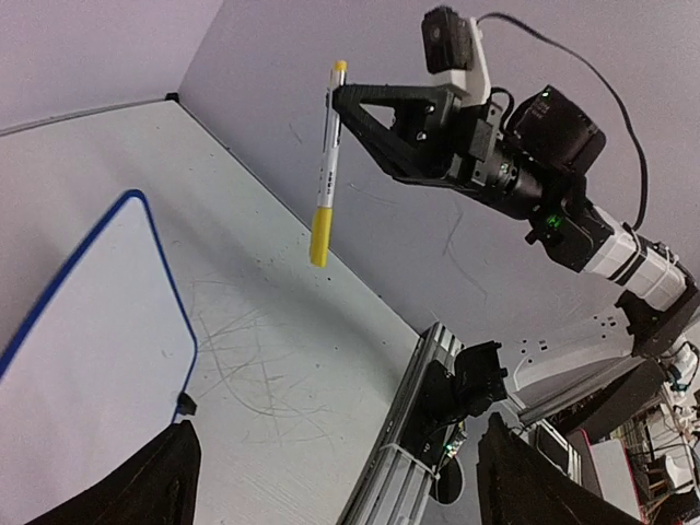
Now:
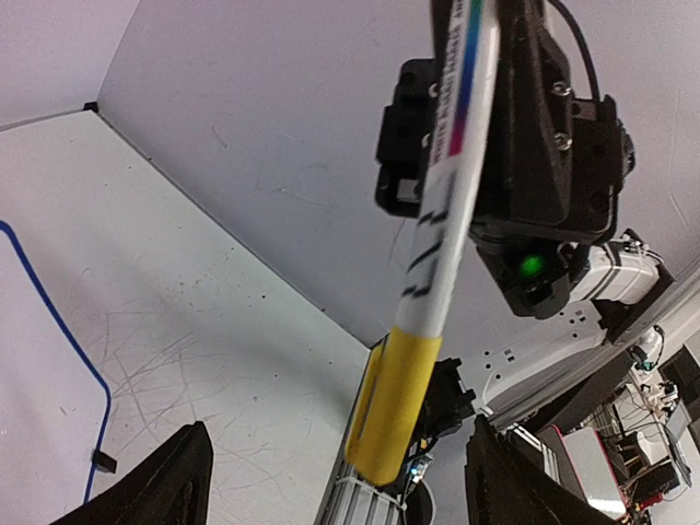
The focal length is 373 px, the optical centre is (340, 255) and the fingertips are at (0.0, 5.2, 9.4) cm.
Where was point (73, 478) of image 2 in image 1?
[161, 415]
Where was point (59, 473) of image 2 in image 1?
[153, 408]
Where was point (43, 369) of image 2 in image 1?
[154, 316]
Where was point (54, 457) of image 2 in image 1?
[151, 393]
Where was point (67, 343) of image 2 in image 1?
[172, 299]
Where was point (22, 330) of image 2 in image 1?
[144, 281]
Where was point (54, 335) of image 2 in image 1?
[165, 289]
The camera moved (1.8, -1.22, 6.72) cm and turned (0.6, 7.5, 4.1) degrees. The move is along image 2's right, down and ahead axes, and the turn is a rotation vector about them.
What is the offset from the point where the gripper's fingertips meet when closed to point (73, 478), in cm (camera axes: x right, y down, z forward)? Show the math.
In image 1: (161, 415)
Lens distortion: too large to triangulate
Estimated depth ≈ 20.1 cm
Right of the camera ≈ -20.7 cm
Down from the camera ≈ 17.3 cm
Offset = (right, down, depth) − fingertips = (-20.7, 17.3, 20.1) − (0.0, 5.2, 9.4) = (-20.7, 12.1, 10.7) cm
Between the fingers? no
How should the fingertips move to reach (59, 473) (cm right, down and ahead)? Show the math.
In image 1: (153, 408)
Lens distortion: too large to triangulate
Estimated depth ≈ 18.5 cm
Right of the camera ≈ -20.5 cm
Down from the camera ≈ 15.8 cm
Offset = (right, down, depth) − fingertips = (-20.5, 15.8, 18.5) − (0.0, 5.2, 9.4) = (-20.5, 10.6, 9.1) cm
Between the fingers? no
